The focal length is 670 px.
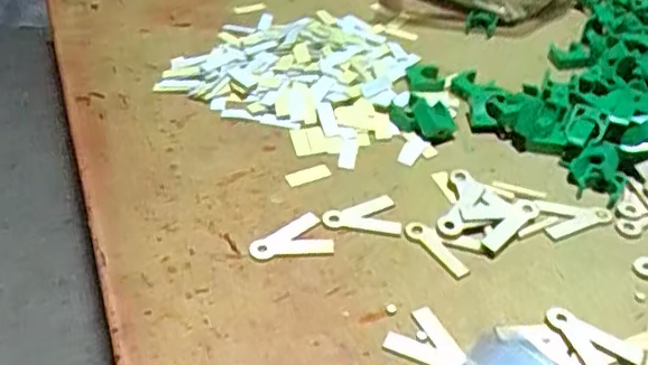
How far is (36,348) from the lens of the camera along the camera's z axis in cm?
108.2

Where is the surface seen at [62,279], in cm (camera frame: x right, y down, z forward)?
(-47.4, 17.6, 121.3)

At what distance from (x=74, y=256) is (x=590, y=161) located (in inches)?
40.23

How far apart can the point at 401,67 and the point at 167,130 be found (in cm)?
18.3

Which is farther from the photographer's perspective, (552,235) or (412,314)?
(552,235)

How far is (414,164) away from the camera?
0.432 metres

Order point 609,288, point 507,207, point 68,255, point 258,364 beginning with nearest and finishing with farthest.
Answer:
point 258,364 < point 609,288 < point 507,207 < point 68,255

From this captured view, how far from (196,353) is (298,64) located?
24.8 cm

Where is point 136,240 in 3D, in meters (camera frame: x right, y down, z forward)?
(-0.104, 0.032, 0.371)

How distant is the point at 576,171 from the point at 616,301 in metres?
0.098

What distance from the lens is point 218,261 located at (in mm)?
363

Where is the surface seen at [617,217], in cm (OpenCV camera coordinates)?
(17.2, 2.1, 39.4)

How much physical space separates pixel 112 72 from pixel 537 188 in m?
0.327

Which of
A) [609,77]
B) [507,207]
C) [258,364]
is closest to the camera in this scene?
[258,364]

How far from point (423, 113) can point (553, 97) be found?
0.295ft

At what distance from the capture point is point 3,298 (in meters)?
1.204

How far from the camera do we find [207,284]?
352 mm

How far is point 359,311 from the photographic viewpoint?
340 mm

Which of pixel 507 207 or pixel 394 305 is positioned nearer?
pixel 394 305

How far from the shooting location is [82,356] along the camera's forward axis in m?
1.102

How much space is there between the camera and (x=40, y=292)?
121.2 cm

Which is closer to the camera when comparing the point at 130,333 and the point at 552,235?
the point at 130,333

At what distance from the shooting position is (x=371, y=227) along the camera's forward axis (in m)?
0.388
